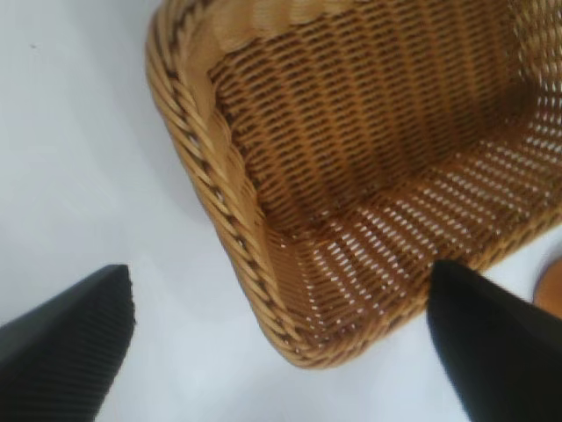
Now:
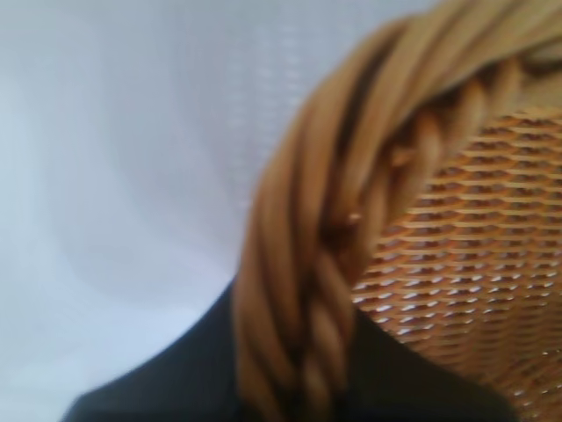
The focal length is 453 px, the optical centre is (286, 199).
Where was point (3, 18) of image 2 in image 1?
out of view
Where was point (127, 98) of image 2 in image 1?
out of view
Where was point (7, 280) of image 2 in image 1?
[125, 109]
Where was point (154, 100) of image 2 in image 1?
out of view
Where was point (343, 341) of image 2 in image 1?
on the gripper
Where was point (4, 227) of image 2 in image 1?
[129, 67]
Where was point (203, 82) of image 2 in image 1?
out of view
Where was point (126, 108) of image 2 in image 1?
out of view
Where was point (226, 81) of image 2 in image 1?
out of view
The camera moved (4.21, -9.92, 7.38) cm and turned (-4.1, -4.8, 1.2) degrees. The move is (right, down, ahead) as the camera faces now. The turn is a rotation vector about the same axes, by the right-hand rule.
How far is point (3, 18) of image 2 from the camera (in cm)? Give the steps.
Match in image 1: out of view, so can't triangulate
Depth by eye ≈ 15.7 cm
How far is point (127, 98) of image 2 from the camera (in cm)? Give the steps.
Match in image 1: out of view, so can't triangulate
Depth by eye ≈ 17.7 cm
